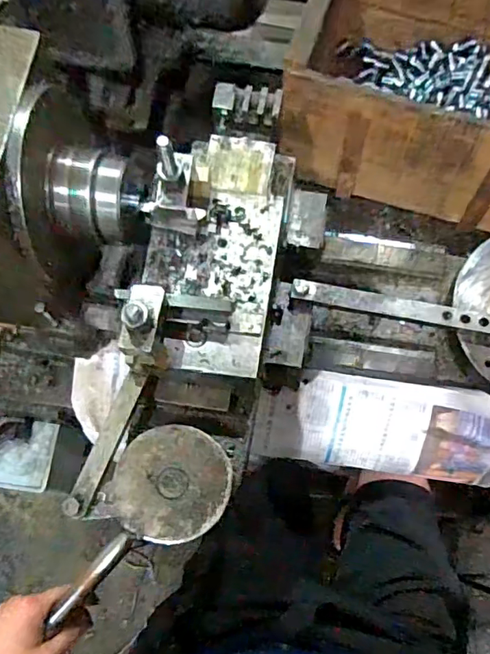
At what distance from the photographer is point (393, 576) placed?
1.774 feet

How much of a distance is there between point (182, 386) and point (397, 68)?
0.555m

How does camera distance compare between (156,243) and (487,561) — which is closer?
(156,243)

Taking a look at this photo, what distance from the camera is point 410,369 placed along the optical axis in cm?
50.9

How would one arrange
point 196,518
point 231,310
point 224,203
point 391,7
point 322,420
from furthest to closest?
point 391,7 → point 322,420 → point 224,203 → point 231,310 → point 196,518

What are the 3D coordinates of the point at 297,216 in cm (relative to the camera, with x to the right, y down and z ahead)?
(5.7, -10.5, 56.6)

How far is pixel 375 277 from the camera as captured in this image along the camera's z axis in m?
0.572

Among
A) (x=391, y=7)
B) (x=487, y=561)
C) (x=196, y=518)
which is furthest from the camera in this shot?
(x=487, y=561)

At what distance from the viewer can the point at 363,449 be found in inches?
23.11

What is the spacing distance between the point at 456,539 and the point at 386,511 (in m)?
0.727

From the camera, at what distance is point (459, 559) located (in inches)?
45.53

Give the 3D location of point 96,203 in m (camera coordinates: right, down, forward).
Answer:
(-0.116, -0.091, 0.454)

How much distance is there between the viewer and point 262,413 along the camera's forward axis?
0.599 meters

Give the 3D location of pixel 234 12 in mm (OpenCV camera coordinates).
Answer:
(-6, -326, 649)

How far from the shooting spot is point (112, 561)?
41.2 cm

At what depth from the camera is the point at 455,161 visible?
0.627m

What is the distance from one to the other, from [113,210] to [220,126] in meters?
0.178

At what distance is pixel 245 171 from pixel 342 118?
0.477ft

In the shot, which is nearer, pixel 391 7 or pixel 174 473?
pixel 174 473

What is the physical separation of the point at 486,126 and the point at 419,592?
51.3 cm

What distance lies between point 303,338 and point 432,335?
145 millimetres

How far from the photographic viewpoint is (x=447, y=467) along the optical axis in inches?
22.49
